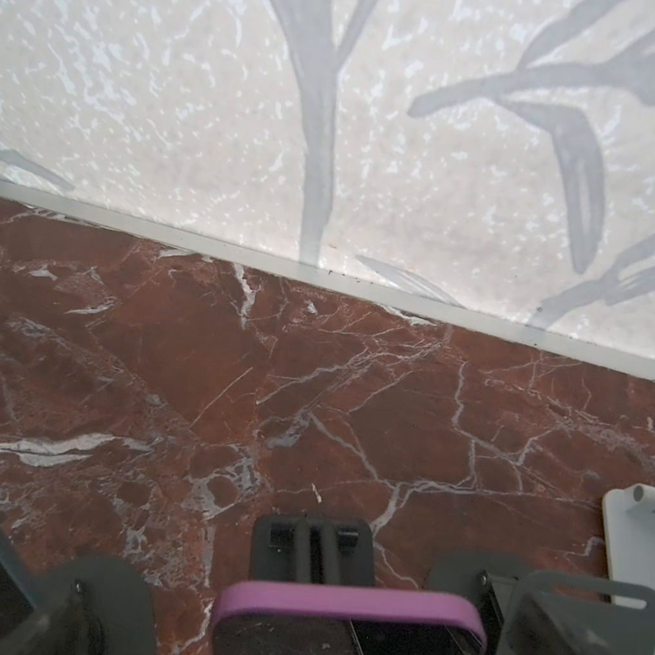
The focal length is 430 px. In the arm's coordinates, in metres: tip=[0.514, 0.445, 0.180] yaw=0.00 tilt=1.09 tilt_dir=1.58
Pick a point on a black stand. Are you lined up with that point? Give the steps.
Black stand: at (313, 543)
Going straight down, the gripper lands at: (288, 620)
Offset right in the image ~ 0.013 m
Offset up in the image ~ 0.046 m
Image right, in the arm's axes = (cos(yaw), sin(yaw)) = (cos(0.00), sin(0.00)) = (1.000, 0.000)
Image up, in the arm's axes = (-sin(yaw), cos(yaw)) = (0.000, 1.000)
Move = offset right * image right + offset up * image up = 0.013 * (1.000, 0.000) + 0.046 * (0.000, 1.000) = (0.013, 0.046) m
Target = tip + move = (0.514, 0.445) + (0.013, 0.046) = (0.527, 0.491) m
Length of the move = sqrt(0.013**2 + 0.046**2) = 0.048 m
Lined up (within 0.02 m)? 0.048 >= 0.02, so no
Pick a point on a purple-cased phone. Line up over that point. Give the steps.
Purple-cased phone: at (333, 648)
Going straight down, the gripper lands at: (288, 620)
Offset right in the image ~ 0.012 m
Offset up in the image ~ -0.005 m
Image right, in the arm's axes = (cos(yaw), sin(yaw)) = (cos(0.00), sin(0.00)) = (1.000, 0.000)
Image up, in the arm's axes = (-sin(yaw), cos(yaw)) = (0.000, 1.000)
Move = offset right * image right + offset up * image up = 0.012 * (1.000, 0.000) + (-0.005) * (0.000, 1.000) = (0.012, -0.005) m
Target = tip + move = (0.514, 0.445) + (0.012, -0.005) = (0.526, 0.440) m
Length of the move = sqrt(0.012**2 + (-0.005)**2) = 0.013 m
Lined up before the move (within 0.02 m)? 0.013 < 0.02, so yes
